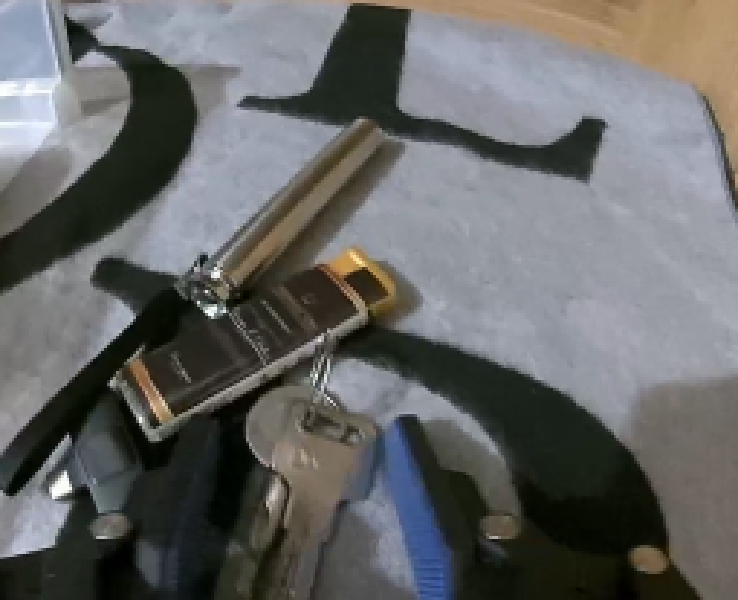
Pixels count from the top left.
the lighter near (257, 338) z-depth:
5 inches
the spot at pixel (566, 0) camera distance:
12 inches
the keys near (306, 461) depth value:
5 inches
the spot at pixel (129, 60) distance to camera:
10 inches
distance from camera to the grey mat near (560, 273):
7 inches
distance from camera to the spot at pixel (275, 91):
9 inches
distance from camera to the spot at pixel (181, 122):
8 inches
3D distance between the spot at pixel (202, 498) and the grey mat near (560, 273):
5 inches
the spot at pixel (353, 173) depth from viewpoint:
7 inches
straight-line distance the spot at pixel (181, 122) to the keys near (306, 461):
6 inches
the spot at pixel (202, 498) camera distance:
3 inches
